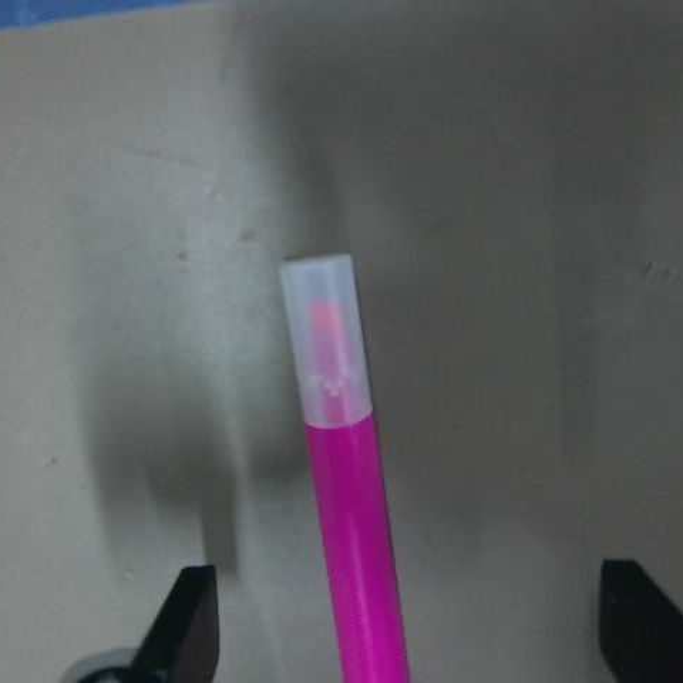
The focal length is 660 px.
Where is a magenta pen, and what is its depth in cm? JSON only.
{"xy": [319, 285], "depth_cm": 13.9}
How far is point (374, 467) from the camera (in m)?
0.15
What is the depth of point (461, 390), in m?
0.15
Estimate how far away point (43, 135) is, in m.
0.14
